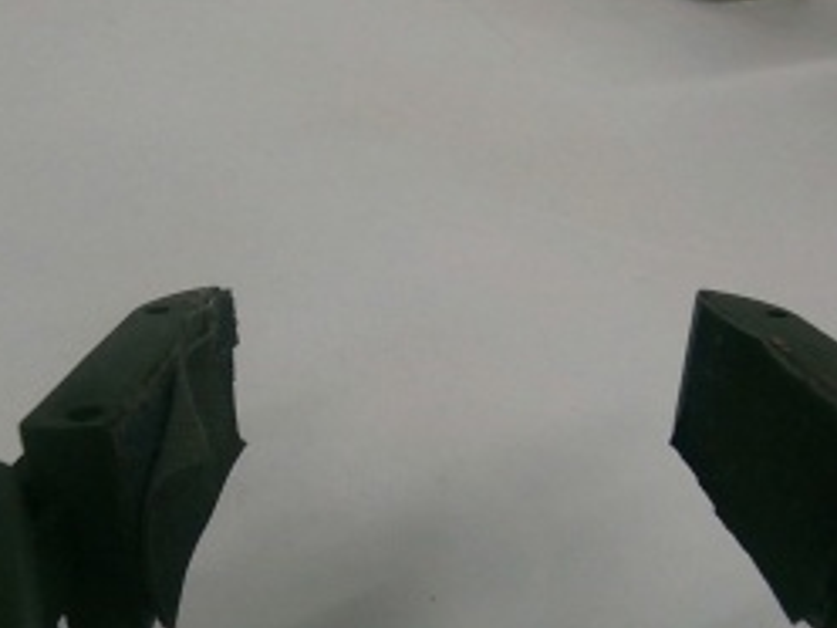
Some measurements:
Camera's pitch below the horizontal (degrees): 46°
